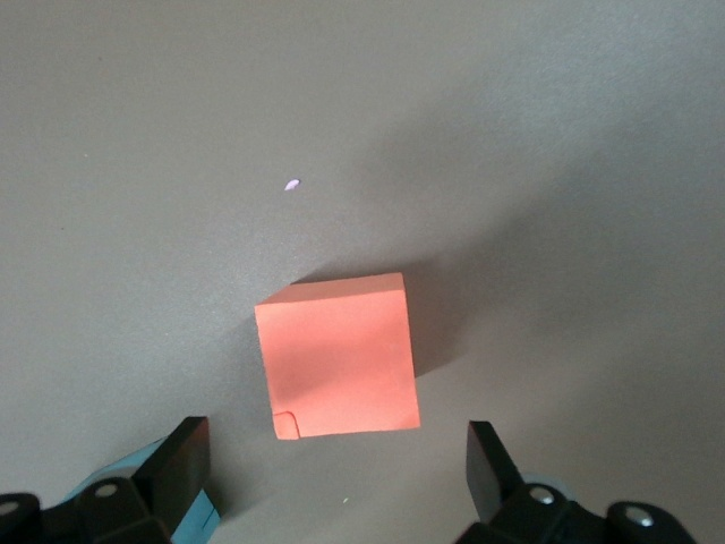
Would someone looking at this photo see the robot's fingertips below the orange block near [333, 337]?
Yes
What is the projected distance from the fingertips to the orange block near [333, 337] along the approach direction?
2.1 centimetres
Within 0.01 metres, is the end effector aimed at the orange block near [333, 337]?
No
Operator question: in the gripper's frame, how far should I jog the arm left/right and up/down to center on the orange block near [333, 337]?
Left by 0.3 centimetres, up by 3.6 centimetres
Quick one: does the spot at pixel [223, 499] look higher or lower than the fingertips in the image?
Lower
